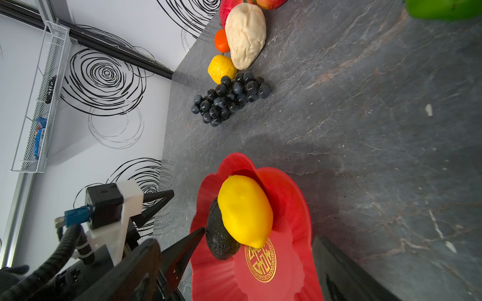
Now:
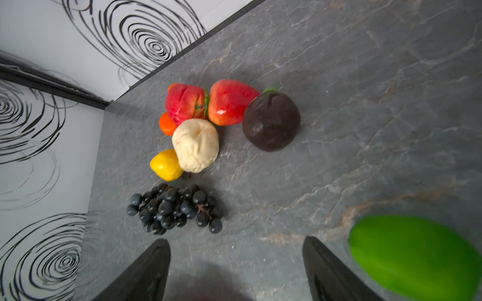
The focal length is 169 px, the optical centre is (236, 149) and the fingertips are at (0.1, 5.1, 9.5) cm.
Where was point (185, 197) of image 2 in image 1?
[237, 80]
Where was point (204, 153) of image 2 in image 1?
[253, 28]
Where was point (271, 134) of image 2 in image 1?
out of view
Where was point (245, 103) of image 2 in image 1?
out of view
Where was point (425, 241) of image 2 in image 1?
out of view
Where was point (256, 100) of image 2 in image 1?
out of view
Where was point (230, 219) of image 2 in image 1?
[277, 90]
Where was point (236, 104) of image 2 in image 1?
out of view
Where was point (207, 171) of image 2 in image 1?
[256, 64]
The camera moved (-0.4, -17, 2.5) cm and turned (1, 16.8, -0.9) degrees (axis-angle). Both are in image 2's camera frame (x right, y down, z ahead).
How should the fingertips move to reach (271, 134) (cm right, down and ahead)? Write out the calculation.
Match in image 1: out of view, so can't triangulate
Estimated depth ≈ 17.1 cm
Right of the camera = (x − centre x) × depth ÷ focal length = (271 − 236) × 17.1 ÷ 169 = 3.5 cm
Down from the camera = (y − centre y) × depth ÷ focal length = (134 − 149) × 17.1 ÷ 169 = -1.5 cm
From the fingertips = (right, down, depth) − fingertips = (3.5, -1.5, 17.1) − (0.1, 5.1, 9.5) = (3.4, -6.6, 7.6) cm
Is that point where the fingertips would close? no
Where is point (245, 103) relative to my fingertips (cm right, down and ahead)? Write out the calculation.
Match in image 1: out of view, so can't triangulate
Estimated depth ≈ 22.2 cm
Right of the camera ≈ 1.3 cm
Down from the camera ≈ -5.7 cm
From the fingertips = (right, down, depth) − fingertips = (1.3, -5.7, 22.2) − (0.1, 5.1, 9.5) = (1.2, -10.8, 12.7) cm
Is that point where the fingertips would close? no
